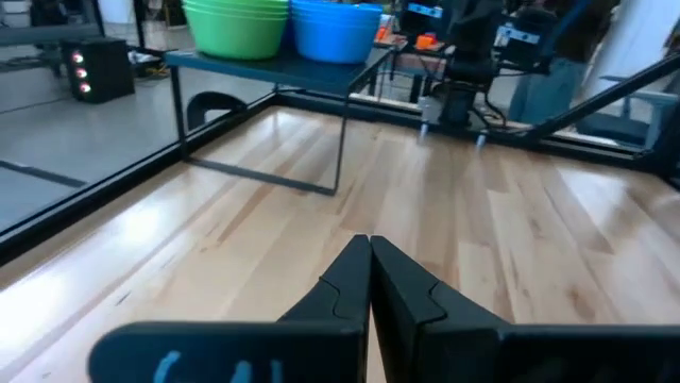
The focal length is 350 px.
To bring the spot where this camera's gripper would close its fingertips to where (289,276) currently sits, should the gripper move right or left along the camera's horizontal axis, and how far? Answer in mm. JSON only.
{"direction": "left", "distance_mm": 56}

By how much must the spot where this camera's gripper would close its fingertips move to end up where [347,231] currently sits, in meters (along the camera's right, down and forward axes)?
(-0.004, 0.019, 0.252)

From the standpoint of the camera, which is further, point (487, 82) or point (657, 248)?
point (487, 82)

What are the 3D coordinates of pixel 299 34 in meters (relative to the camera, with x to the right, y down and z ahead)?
(-0.054, -0.200, 0.429)

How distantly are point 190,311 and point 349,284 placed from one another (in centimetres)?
22.4

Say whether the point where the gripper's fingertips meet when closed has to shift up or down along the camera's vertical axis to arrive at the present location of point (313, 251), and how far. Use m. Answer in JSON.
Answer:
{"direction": "down", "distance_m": 0.035}

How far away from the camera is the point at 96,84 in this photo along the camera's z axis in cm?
273.3

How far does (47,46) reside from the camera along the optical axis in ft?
9.69

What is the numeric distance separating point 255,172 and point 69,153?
2201mm

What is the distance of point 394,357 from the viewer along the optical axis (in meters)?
0.07

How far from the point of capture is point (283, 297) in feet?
0.90

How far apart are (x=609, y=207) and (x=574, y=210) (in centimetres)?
6.5

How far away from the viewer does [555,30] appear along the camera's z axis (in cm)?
40.6

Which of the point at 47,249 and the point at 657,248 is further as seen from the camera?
the point at 657,248

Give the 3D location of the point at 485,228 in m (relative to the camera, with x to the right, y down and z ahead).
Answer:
(0.164, 0.038, 0.396)

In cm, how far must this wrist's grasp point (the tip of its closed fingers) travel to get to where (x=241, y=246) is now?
23.8

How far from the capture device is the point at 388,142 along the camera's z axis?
23.54 inches

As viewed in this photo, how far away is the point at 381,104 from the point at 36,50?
12.828 feet

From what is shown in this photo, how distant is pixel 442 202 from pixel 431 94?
0.40m

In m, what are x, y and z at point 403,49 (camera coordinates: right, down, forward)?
(0.274, -0.656, 1.550)

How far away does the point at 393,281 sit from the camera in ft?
0.25

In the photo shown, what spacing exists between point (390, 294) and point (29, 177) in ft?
7.83

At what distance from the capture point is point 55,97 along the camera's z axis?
2.76m

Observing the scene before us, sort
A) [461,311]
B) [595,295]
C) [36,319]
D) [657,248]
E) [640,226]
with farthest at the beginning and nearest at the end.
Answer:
[640,226], [657,248], [595,295], [36,319], [461,311]

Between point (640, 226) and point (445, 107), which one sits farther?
point (445, 107)

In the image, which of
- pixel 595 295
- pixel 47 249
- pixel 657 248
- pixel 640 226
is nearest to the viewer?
pixel 47 249

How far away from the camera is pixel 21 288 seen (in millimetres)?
251
